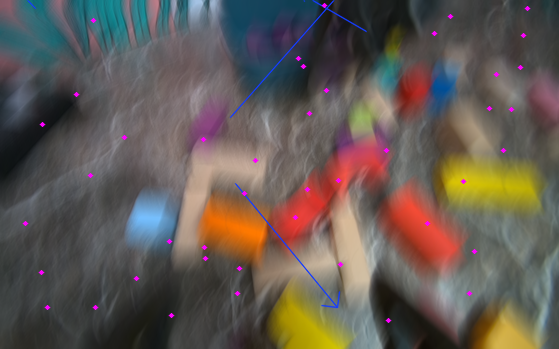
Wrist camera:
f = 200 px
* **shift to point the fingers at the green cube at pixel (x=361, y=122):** Right by 11.1 centimetres, up by 2.5 centimetres
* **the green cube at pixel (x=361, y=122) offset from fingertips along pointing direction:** 18.5 centimetres
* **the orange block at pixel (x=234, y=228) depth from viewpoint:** 17.3 centimetres
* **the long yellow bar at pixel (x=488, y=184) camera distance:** 20.5 centimetres
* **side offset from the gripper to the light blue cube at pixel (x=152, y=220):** Left by 11.0 centimetres
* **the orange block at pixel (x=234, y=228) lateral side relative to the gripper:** Left
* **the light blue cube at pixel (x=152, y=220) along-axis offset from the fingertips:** 7.6 centimetres
